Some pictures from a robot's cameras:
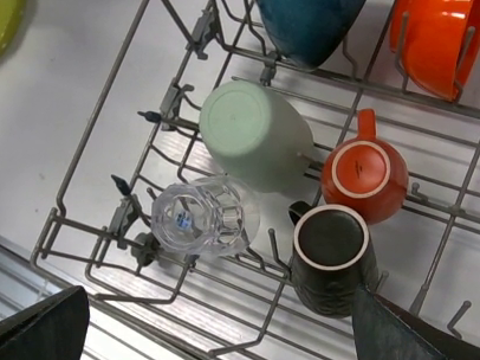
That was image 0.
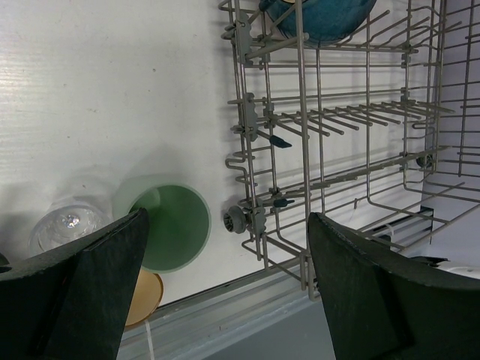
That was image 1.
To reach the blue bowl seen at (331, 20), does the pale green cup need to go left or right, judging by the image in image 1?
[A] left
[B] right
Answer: B
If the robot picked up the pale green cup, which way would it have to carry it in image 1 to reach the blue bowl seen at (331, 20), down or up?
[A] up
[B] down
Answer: A
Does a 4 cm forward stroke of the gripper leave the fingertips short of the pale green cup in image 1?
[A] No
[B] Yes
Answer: B
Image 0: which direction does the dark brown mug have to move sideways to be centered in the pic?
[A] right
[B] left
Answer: B
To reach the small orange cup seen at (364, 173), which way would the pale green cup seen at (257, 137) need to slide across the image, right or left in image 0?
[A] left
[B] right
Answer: B
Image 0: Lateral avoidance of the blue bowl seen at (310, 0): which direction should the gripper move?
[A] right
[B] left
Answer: B
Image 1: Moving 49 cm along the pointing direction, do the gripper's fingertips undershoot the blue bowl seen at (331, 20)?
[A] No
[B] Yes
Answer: A
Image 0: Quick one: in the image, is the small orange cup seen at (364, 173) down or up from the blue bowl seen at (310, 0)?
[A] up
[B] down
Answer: B
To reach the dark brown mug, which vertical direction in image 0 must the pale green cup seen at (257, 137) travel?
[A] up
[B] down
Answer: B
